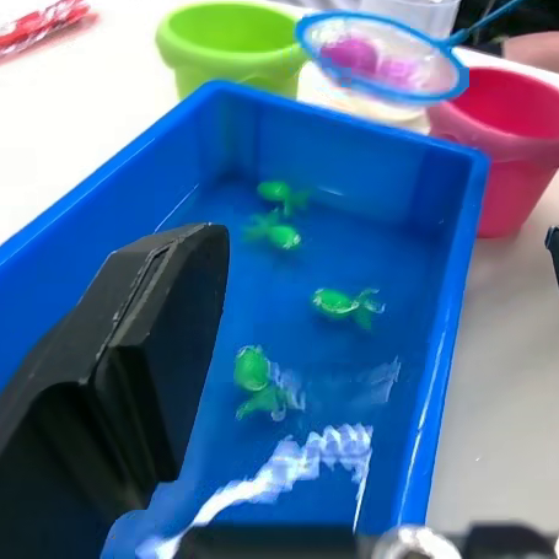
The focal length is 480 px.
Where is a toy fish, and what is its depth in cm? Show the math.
Pixel: (281, 236)
Edge pixels: (255, 223), (299, 235)
Span in pixels = √((299 − 255)² + (235 − 223)²) = 46 px
True span ≈ 3.0 cm
Depth = focal length × true span ÷ span in pixels = 480 × 3.0 ÷ 46 = 31.3 cm
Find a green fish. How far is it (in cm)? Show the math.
Pixel: (333, 304)
Edge pixels: (317, 309), (383, 309)
Span in pixels = 383 − 317 = 66 px
True span ≈ 3.8 cm
Depth = focal length × true span ÷ span in pixels = 480 × 3.8 ÷ 66 = 27.6 cm
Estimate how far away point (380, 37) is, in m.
0.332
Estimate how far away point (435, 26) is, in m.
0.357
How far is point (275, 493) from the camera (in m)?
0.194
